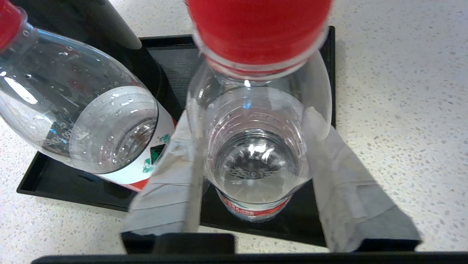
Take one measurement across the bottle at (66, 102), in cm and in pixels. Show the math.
Actual size ≈ 6.0 cm
Edges: (40, 151), (95, 48)
Apparent size = √((95 − 40)² + (151 − 48)²) = 117 px
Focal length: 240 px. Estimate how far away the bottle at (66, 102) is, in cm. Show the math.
Distance = focal length × actual size ÷ apparent size = 240 × 6.0 ÷ 117 = 12.3 cm
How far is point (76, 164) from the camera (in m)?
0.13
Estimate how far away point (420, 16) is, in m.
0.26
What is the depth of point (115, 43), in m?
0.23
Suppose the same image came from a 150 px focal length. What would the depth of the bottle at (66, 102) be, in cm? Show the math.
Distance = focal length × actual size ÷ apparent size = 150 × 6.0 ÷ 117 = 7.7 cm
